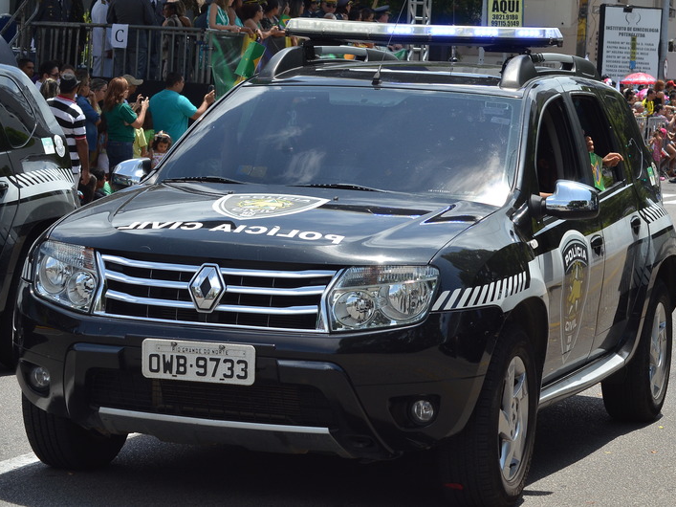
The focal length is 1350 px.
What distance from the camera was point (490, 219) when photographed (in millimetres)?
5114

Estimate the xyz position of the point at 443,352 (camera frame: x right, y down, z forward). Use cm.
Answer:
(36, 34, 458)

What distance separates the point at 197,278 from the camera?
15.3 ft

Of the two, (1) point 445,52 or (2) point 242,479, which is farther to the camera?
(1) point 445,52

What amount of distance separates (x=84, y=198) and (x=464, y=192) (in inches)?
351

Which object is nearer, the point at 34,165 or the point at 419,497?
the point at 419,497

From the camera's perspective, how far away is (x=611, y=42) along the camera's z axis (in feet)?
130

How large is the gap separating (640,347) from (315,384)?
2865 millimetres

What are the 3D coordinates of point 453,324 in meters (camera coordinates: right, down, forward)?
(0.40, 0.24, 4.61)

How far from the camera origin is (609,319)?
6.46 m

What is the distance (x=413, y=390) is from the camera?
458 centimetres

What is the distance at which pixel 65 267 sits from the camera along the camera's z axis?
4.95m

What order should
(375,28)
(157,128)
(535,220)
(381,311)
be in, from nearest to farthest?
(381,311) < (535,220) < (375,28) < (157,128)

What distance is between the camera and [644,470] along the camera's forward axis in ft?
19.7

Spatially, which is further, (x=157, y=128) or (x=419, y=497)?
(x=157, y=128)

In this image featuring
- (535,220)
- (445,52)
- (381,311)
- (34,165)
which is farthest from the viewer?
(445,52)

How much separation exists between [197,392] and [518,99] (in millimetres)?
2098

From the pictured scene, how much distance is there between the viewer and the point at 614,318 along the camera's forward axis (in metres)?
6.53

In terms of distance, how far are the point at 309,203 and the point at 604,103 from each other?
2447 millimetres

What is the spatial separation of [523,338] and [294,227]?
975 mm

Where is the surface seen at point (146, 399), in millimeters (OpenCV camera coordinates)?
(-677, 516, 4770)

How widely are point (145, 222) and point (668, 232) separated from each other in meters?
3.44

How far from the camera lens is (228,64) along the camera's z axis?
18.8 metres
